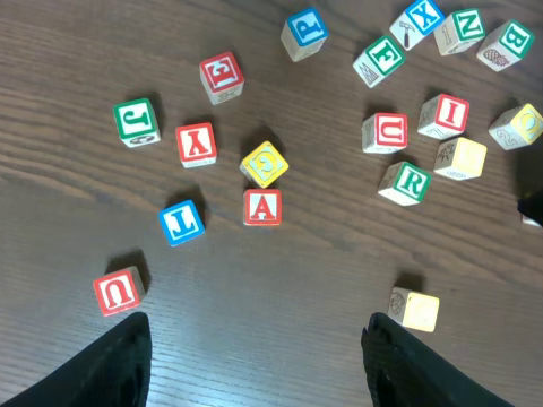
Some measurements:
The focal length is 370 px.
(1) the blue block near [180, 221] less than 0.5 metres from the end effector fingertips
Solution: Yes.
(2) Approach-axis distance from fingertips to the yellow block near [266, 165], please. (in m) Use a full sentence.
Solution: Along the tool axis, the yellow block near [266, 165] sits beyond the tool tip by 0.224 metres.
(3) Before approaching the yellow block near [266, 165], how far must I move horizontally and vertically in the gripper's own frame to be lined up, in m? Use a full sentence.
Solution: In the end effector's frame, pointing the fingers straight at the yellow block near [266, 165] calls for a shift of 0.010 metres right and 0.036 metres down.
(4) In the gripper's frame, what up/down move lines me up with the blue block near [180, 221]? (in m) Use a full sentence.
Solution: The TCP, moving up or down in the end effector's frame to center on the blue block near [180, 221], needs to go 0.073 metres down.
